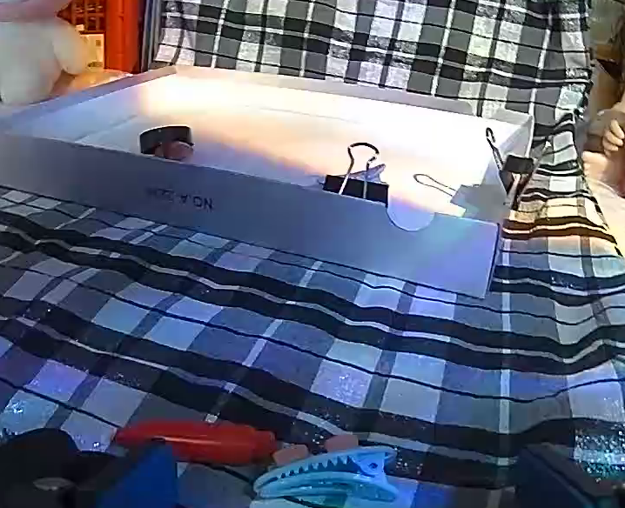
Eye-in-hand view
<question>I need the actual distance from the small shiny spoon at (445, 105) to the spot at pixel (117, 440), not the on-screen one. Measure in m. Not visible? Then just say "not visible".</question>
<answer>not visible</answer>
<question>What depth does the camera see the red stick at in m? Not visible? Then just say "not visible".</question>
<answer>0.18</answer>
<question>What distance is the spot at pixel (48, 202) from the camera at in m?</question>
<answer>0.34</answer>
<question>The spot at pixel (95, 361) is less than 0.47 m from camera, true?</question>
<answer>yes</answer>
